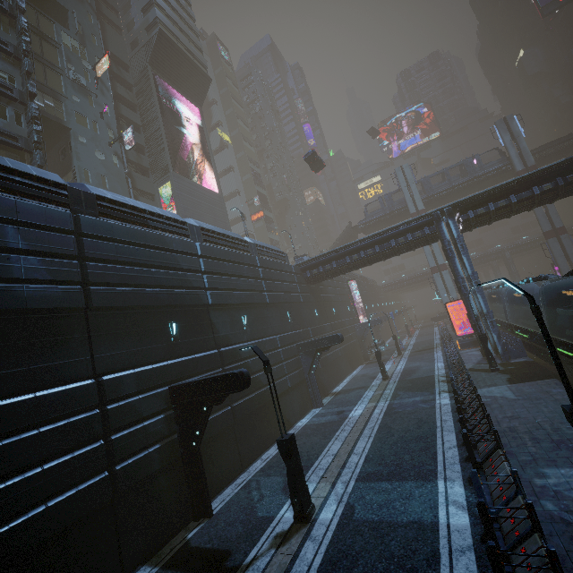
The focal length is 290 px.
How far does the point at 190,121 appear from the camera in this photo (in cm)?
4438

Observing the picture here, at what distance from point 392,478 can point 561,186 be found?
22093 mm

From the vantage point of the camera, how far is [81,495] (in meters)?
8.09

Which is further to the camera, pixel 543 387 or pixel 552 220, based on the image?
pixel 552 220

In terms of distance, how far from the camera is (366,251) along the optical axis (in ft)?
82.2

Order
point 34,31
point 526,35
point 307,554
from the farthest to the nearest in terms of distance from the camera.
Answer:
1. point 526,35
2. point 34,31
3. point 307,554

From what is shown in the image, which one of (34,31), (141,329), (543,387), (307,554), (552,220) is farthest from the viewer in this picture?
(552,220)

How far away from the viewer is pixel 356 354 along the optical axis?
3606cm

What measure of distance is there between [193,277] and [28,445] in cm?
883

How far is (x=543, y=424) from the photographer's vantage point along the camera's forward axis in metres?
10.8

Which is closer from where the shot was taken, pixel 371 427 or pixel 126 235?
pixel 126 235

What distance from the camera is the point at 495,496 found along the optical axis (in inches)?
289

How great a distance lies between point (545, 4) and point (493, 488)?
7640 centimetres

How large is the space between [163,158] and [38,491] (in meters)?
33.9

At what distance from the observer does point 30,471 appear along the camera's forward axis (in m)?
7.40

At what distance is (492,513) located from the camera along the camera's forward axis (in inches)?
271

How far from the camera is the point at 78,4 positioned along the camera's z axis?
30656mm

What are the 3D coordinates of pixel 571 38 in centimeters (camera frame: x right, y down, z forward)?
(6283, -5454, 6312)

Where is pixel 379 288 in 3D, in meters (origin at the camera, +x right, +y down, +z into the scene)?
(22.03, 0.53, 68.12)

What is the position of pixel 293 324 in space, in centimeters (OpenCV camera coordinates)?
(55, 310, 2334)

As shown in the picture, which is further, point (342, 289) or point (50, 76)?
point (342, 289)

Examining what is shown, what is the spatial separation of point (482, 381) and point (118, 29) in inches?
2219

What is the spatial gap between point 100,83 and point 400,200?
46.0 meters
